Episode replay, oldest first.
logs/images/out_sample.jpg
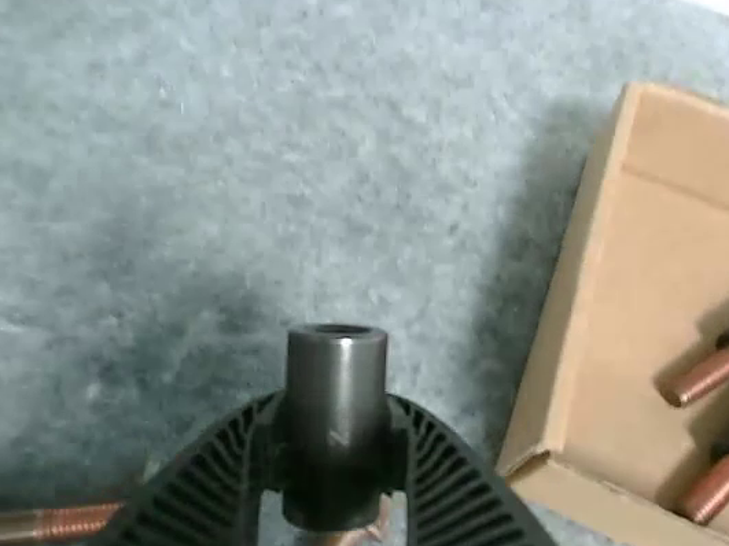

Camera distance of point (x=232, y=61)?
27.0 cm
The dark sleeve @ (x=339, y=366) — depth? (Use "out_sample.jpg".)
11.2 cm
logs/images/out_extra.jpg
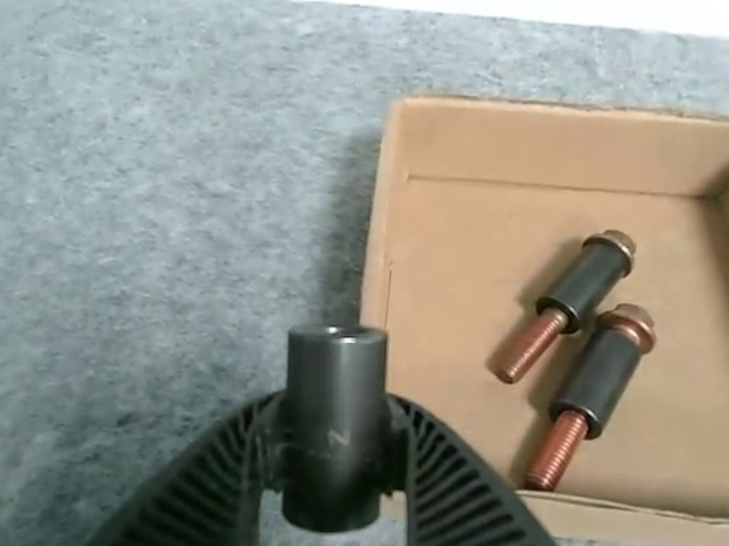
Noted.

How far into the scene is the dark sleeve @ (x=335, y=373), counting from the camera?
11.1 cm
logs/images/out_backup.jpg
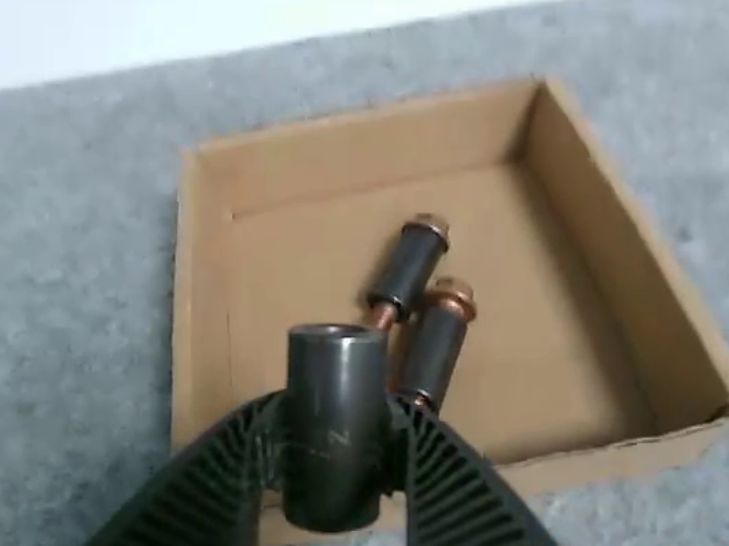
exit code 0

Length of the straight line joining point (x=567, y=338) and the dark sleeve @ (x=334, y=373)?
13.7 cm
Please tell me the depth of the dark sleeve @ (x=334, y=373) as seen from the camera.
11.1 cm
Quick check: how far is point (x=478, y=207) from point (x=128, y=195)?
16.9 cm
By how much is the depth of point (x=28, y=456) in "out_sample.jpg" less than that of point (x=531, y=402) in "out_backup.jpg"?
3.3 cm
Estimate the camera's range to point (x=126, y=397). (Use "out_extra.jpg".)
21.3 cm
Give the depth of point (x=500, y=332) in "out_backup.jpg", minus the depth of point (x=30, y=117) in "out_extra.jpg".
-7.9 cm
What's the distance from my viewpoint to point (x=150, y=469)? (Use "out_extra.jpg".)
19.7 cm
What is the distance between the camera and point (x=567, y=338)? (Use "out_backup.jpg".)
22.3 cm
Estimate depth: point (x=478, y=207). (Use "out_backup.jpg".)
26.9 cm
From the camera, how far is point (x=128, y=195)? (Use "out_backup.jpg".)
30.6 cm
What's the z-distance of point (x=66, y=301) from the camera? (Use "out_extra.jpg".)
23.8 cm
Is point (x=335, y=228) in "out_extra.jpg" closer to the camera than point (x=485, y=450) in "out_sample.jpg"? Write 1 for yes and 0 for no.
0
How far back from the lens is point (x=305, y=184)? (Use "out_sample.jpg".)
24.0 cm
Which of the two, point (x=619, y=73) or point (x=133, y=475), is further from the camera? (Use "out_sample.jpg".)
point (x=619, y=73)
